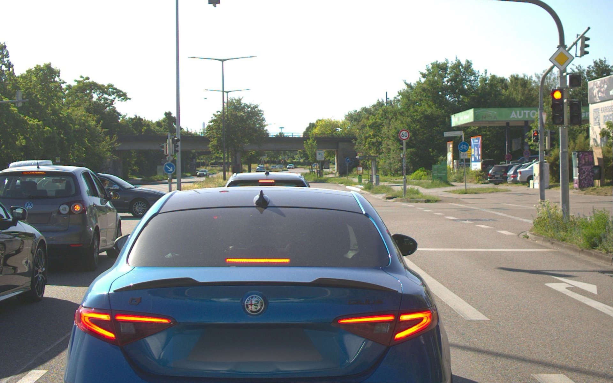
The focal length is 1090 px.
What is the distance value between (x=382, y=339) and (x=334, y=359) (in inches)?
8.8

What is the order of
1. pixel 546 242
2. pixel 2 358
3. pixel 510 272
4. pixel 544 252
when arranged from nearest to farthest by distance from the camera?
pixel 2 358
pixel 510 272
pixel 544 252
pixel 546 242

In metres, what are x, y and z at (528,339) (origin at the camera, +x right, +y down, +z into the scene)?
(2.06, 1.39, 10.04)

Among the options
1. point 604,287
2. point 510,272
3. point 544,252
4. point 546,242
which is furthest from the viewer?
point 546,242

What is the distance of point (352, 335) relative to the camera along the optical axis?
4.60 metres

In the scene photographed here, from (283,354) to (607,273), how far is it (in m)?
13.1

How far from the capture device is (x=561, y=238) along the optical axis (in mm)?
22660

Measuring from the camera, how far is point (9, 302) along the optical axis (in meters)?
10.7

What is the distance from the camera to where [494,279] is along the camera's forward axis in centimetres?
1570

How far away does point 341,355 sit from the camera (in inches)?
183

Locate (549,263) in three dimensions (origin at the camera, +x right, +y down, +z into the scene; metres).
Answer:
(4.16, 1.28, 18.59)

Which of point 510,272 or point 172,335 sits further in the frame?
point 510,272

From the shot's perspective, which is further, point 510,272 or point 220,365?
point 510,272

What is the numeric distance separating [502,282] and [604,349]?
5.72 meters

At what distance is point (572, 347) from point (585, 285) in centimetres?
572

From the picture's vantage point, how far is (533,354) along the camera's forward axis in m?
9.22

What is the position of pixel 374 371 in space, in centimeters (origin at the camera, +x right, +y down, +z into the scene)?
(30, 78, 465)

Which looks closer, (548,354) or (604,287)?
(548,354)

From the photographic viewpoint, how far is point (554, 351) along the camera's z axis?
9.40m

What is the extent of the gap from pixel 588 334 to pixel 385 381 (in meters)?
6.33

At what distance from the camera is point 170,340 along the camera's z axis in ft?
15.2

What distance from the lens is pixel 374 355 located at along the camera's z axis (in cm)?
461

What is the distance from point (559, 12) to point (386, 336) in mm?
21201
